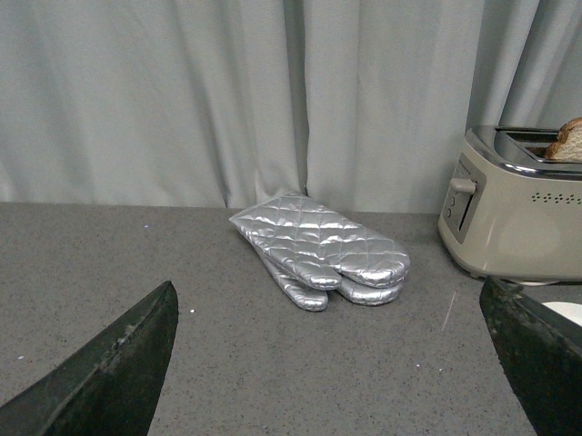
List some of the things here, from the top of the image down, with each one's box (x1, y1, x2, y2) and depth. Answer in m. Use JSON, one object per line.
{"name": "gray curtain", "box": [0, 0, 582, 213], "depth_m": 0.566}
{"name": "bread slice", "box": [544, 117, 582, 163], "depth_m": 0.447}
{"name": "beige toaster", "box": [438, 126, 582, 282], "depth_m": 0.456}
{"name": "silver oven mitt", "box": [230, 193, 409, 304], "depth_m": 0.550}
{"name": "silver oven mitt", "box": [257, 251, 328, 312], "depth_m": 0.469}

